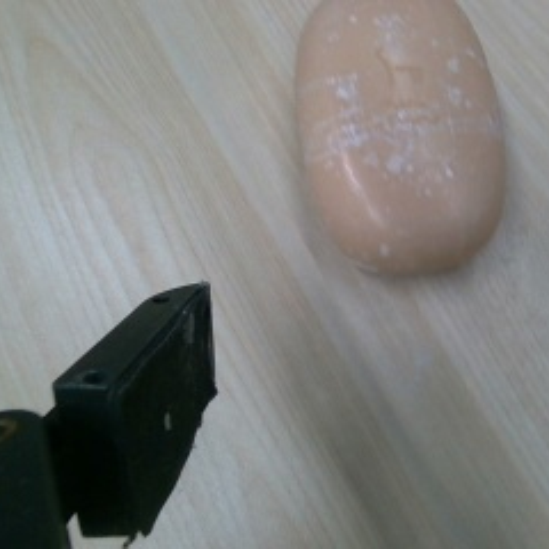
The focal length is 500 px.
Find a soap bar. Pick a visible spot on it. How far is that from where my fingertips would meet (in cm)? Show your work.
Where the fingertips would meet: at (388, 303), depth ≈ 11.2 cm
Soap bar: at (399, 115), depth ≈ 13.4 cm
Ahead = object depth - fingertip depth = 13.4 - 11.2 = 2.2 cm
Right of the fingertips ≈ 0.5 cm
Down from the fingertips ≈ -4.9 cm
Distance = √(ahead² + right² + down²) = √(2.2² + 0.5² + (-4.9)²) = 5.4 cm
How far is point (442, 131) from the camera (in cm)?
13.3
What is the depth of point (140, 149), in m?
0.161
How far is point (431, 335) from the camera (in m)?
0.150
